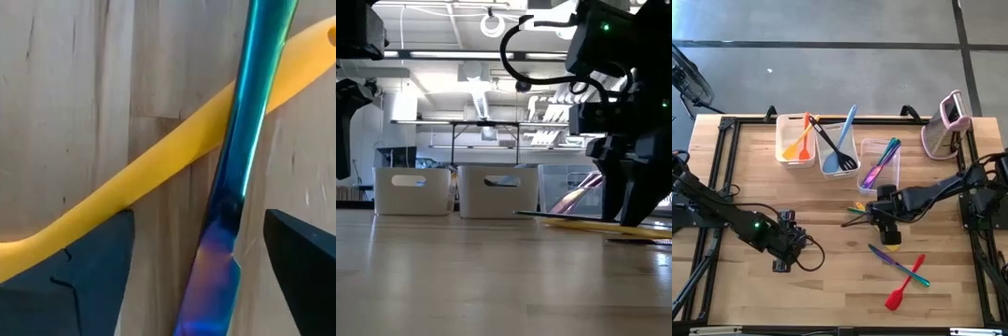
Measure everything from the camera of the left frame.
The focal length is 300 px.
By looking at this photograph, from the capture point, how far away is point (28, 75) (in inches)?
3.58

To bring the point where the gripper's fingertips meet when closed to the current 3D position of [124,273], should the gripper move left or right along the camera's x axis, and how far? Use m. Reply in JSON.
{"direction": "left", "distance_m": 0.026}

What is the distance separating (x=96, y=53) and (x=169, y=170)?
4.2 centimetres

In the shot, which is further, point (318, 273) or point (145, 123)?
point (145, 123)

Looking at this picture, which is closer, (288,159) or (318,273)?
(318,273)

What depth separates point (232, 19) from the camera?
0.095m

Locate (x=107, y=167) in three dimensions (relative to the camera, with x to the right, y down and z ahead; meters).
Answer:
(-0.019, 0.000, 0.096)

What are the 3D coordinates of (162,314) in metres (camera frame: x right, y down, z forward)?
(-0.002, 0.050, 0.103)

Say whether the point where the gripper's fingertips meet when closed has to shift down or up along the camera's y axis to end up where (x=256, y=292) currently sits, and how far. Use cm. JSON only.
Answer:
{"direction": "down", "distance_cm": 2.6}

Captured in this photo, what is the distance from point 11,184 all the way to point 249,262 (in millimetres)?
82

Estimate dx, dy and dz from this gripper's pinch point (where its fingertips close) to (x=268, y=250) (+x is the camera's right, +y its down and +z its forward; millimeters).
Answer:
(21, 9, -9)

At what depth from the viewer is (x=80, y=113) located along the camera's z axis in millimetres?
94

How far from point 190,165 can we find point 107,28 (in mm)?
49

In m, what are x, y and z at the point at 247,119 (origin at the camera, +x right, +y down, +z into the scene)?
(0.024, -0.015, 0.091)

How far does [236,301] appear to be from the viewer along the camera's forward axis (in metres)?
0.105

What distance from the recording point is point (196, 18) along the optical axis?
0.094 metres

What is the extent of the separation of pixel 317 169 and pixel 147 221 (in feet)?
0.201

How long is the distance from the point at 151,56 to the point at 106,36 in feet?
0.048

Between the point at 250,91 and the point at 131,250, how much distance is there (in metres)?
0.062

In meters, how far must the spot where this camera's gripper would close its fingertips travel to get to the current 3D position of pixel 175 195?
0.017

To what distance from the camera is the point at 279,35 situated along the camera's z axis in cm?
9.0

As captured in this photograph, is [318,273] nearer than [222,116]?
Yes

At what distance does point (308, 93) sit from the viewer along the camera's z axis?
0.330 ft

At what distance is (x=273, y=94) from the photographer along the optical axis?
94 millimetres

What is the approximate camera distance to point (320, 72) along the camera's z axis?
0.097 m
